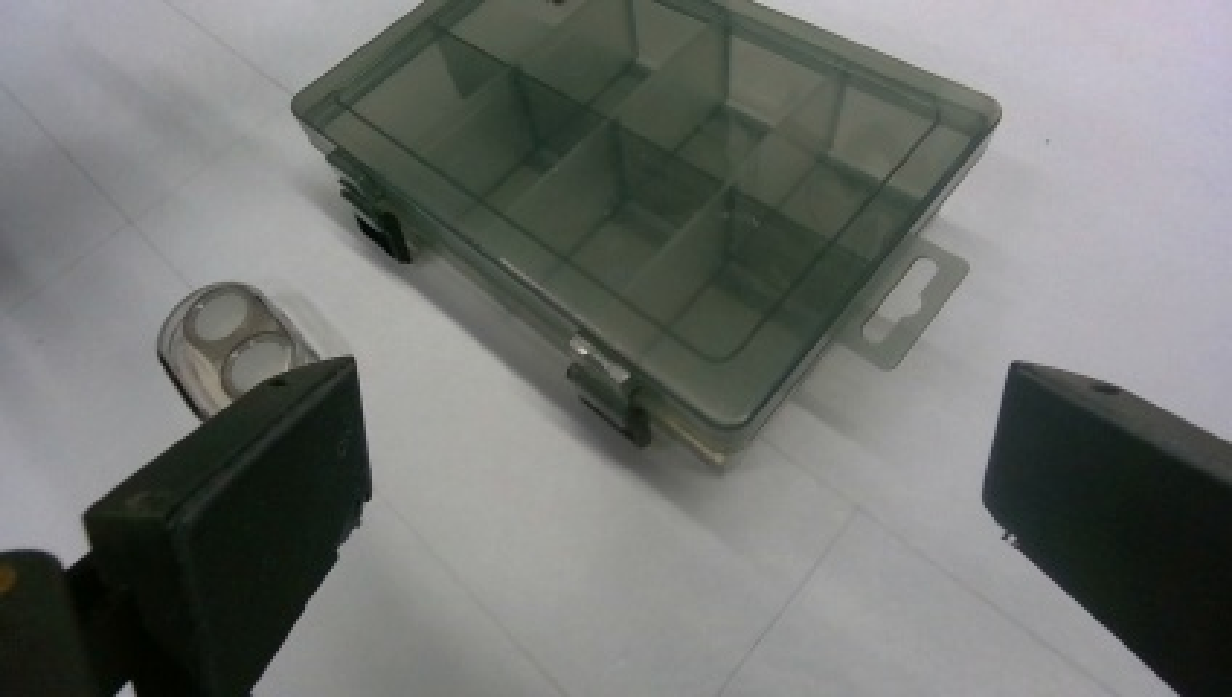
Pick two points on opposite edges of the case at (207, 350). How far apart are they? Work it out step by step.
True span ≈ 4.3 cm
Edge pixels: (166, 373), (281, 311)
Apparent span = √((281 - 166)² + (373 - 311)²) = 131 px
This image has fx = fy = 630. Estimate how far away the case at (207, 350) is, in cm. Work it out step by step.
Depth = focal length × true span / apparent span = 630 × 4.3 / 131 = 20.7 cm
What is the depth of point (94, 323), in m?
0.253
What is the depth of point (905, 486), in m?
0.184
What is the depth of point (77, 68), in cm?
33.3
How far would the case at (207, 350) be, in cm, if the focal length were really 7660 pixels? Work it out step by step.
Depth = focal length × true span / apparent span = 7660 × 4.3 / 131 = 251.4 cm
